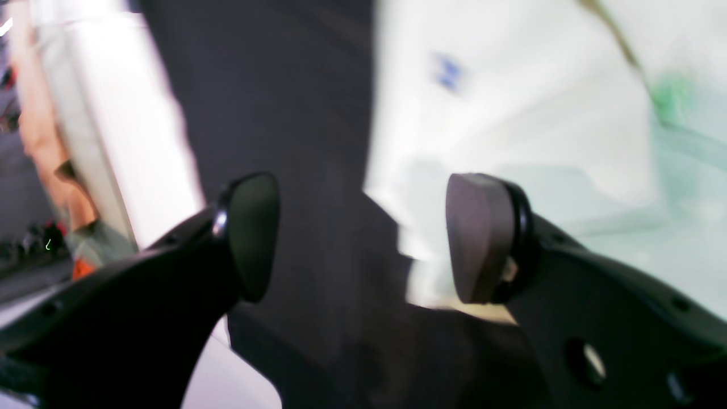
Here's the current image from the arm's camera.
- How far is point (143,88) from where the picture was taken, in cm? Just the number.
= 34.4
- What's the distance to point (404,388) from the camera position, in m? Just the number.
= 0.274
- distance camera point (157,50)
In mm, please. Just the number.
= 294
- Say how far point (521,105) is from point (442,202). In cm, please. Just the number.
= 6.5
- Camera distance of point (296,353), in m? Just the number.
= 0.389
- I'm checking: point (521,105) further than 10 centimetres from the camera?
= Yes.
